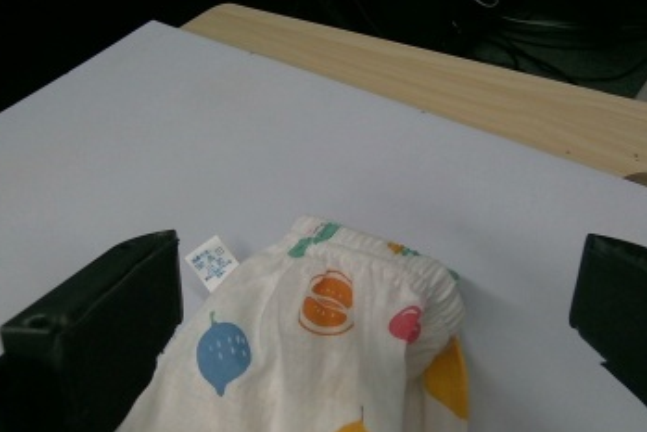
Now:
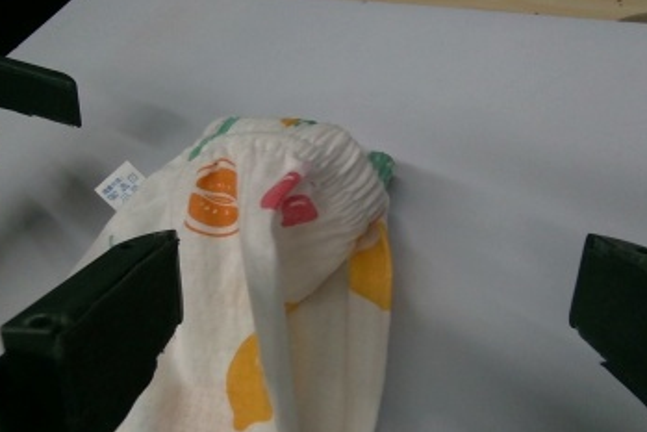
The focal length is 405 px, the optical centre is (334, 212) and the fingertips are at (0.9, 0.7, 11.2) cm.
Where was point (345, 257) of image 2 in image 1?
[428, 366]
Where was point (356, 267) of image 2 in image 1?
[435, 375]
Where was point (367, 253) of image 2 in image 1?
[445, 364]
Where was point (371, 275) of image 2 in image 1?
[448, 384]
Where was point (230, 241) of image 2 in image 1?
[333, 341]
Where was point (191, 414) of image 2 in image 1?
out of view
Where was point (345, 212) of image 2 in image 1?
[438, 332]
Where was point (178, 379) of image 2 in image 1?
out of view
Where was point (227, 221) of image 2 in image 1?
[332, 322]
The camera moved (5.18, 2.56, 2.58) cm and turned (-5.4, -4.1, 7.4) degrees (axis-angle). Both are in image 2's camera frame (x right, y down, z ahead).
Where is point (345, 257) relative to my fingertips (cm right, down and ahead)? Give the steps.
Same point in image 1: (428, 366)
Lens distortion: small
Corrected for the turn = (428, 366) rotated by (5.4, 4.1, -7.4) degrees = (472, 312)
Shift in x = 472 - 345 = 127 px
Pixels from centre = 472 - 334 = 138 px
Depth = (focal length * move right - pixels from centre * move ahead) / shift = (405 * 5.18 - 138 * 2.58) / 127 = (2097.9 - 356.04) / 127 = 1741.86 / 127 = 13.7 cm
Right of the camera = (x - centre x) * depth / focal length = (345 - 334) * 13.7 / 405 = 0.4 cm
Down from the camera = (y - centre y) * depth / focal length = (257 - 212) * 13.7 / 405 = 1.5 cm
From the fingertips = (right, down, depth) - fingertips = (0.4, 1.5, 13.7) - (0.9, 0.7, 11.2) = (-0.5, 0.8, 2.5) cm
Would closing now pinch that exact spot? no
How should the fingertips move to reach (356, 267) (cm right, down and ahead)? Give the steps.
Same point in image 1: (435, 375)
Lens distortion: small
Corrected for the turn = (435, 375) rotated by (5.4, 4.1, -7.4) degrees = (480, 319)
Shift in x = 480 - 356 = 124 px
Pixels from centre = 480 - 334 = 146 px
Depth = (focal length * move right - pixels from centre * move ahead) / shift = (405 * 5.18 - 146 * 2.58) / 124 = (2097.9 - 376.68) / 124 = 1721.22 / 124 = 13.9 cm
Right of the camera = (x - centre x) * depth / focal length = (356 - 334) * 13.9 / 405 = 0.8 cm
Down from the camera = (y - centre y) * depth / focal length = (267 - 212) * 13.9 / 405 = 1.9 cm
From the fingertips = (right, down, depth) - fingertips = (0.8, 1.9, 13.9) - (0.9, 0.7, 11.2) = (-0.1, 1.2, 2.7) cm
Would closing now pinch that exact spot? no
